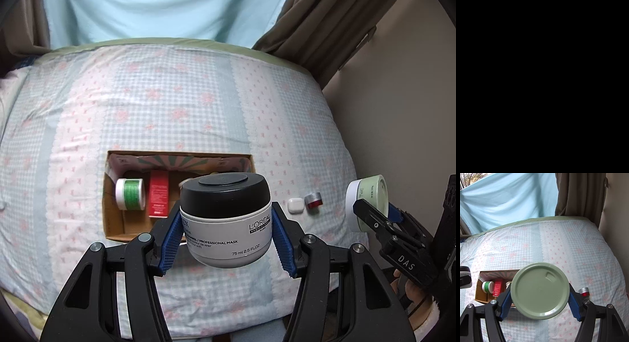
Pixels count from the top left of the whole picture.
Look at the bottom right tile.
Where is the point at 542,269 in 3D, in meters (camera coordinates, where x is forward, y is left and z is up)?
(0.103, 0.002, -0.014)

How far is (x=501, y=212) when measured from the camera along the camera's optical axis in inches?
32.99

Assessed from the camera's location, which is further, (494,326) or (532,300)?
(532,300)

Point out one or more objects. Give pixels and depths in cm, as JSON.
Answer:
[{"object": "round pale-green lidded tub", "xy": [540, 290], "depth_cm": 9.1}, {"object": "checked bed quilt", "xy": [581, 253], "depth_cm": 51.7}]

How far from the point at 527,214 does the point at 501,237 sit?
1.534ft

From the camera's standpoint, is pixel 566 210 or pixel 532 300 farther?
pixel 566 210

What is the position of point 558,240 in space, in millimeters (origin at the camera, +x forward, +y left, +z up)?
(593, -96, 120)

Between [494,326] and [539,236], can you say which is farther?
[539,236]

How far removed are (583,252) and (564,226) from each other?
285 mm

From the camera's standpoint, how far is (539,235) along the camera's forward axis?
0.63 metres

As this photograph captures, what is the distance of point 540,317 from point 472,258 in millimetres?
822

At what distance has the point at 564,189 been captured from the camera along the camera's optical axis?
1.826 feet

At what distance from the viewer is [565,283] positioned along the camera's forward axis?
0.312 ft

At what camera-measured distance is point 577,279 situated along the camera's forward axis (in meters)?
0.43

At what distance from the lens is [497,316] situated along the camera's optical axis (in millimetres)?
55

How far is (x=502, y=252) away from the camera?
22.86 inches

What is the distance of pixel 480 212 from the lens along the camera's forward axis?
0.77m

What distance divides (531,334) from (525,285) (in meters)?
0.38
